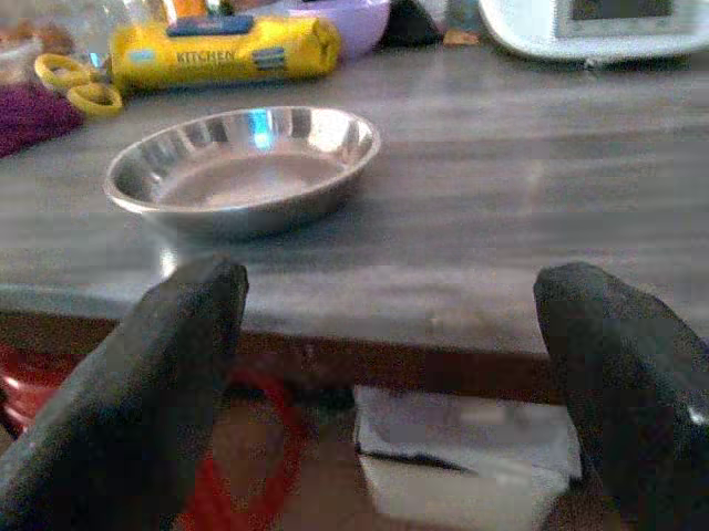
I'd like the distance from the camera to the steel bowl located at (245, 166). I need it in inches. Just the number.
11.6
Which is farther away in this picture, the yellow package located at (216, 50) or the spot at (654, 231)?
yellow package located at (216, 50)
Compare the depth of the spot at (658, 94) and the spot at (431, 235). Which is farther?
spot at (658, 94)
Tell me how far into the scene the spot at (462, 460) sits, measured from the camera. I need it in inches. Just the number.
23.7
